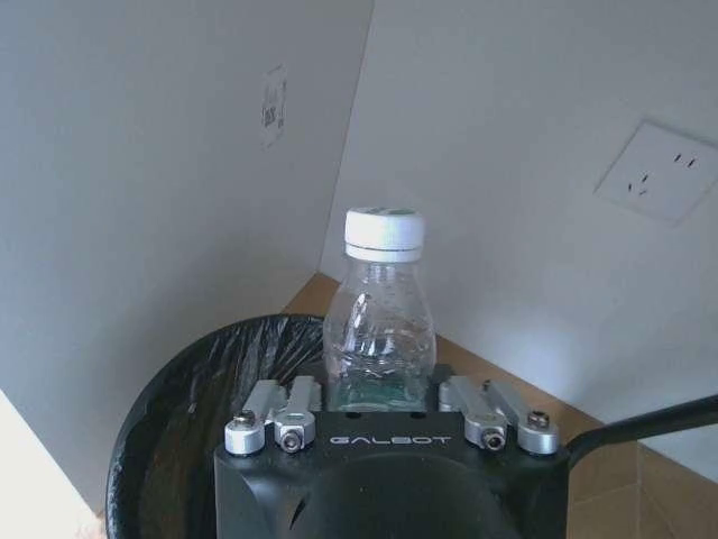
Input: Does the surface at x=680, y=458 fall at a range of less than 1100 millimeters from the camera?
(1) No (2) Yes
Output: (2) Yes
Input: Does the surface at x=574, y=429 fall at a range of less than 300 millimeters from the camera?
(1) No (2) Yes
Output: (1) No
